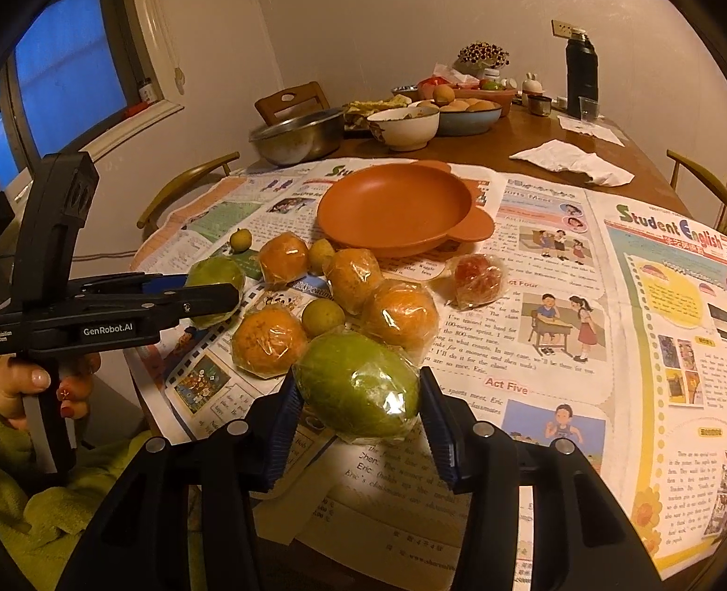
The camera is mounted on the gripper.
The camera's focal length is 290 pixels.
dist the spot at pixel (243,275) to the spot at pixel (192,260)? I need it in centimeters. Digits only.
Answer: 15.3
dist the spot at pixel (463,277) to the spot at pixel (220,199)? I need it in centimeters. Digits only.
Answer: 43.7
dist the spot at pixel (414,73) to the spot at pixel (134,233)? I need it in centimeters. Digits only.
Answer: 128.4
